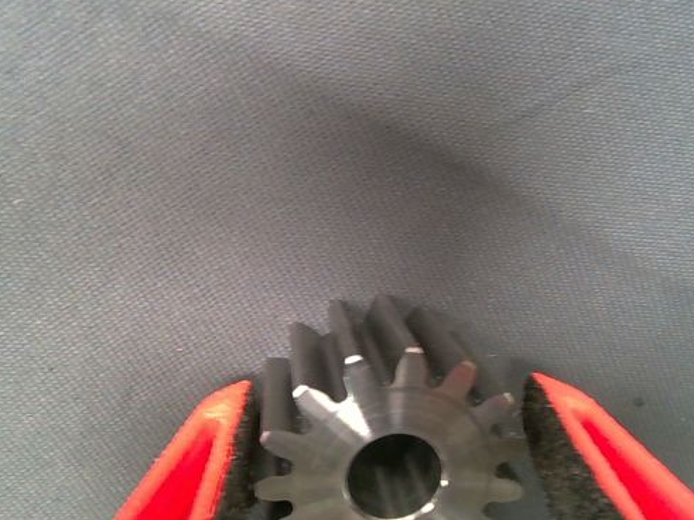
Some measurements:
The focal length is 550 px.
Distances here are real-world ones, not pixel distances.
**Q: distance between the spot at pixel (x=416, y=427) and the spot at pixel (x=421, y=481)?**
0.011 m

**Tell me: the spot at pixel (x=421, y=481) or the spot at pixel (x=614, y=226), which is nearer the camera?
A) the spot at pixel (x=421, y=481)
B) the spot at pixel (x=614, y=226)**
A)

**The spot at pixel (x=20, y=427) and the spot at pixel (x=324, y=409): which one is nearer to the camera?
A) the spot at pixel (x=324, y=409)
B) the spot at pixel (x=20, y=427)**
A)

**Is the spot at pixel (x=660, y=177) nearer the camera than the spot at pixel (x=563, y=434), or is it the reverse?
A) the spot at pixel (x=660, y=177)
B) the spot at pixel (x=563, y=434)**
B)

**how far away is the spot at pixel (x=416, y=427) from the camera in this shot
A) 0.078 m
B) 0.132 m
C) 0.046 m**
A)

